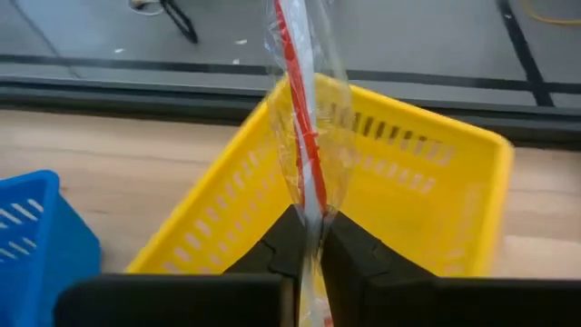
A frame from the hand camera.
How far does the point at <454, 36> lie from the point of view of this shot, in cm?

~158.2 centimeters

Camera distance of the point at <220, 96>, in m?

~0.215 meters

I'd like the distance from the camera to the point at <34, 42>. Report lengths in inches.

~70.9 inches

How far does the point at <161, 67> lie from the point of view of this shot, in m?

~1.559 meters

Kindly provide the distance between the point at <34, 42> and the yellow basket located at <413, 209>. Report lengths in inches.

~95.9 inches

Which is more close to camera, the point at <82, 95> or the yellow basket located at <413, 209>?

the yellow basket located at <413, 209>

